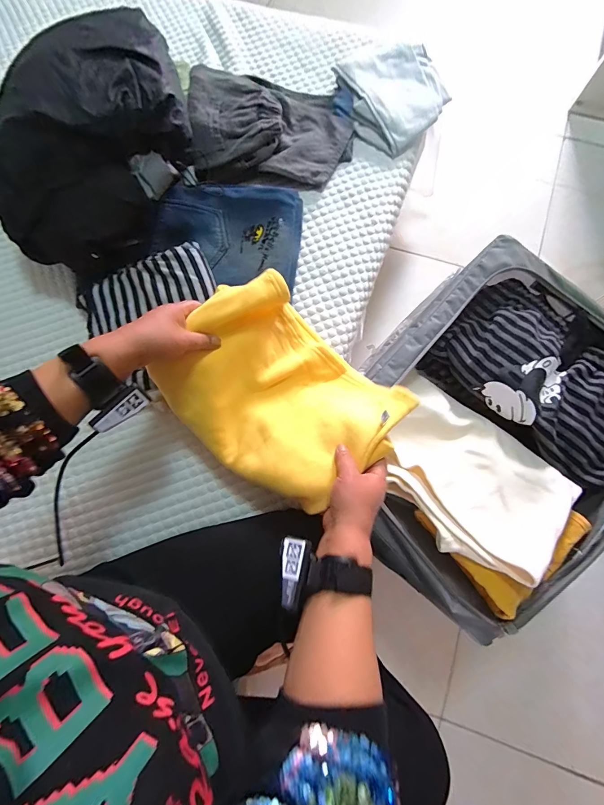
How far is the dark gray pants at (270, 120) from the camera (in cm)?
66.8
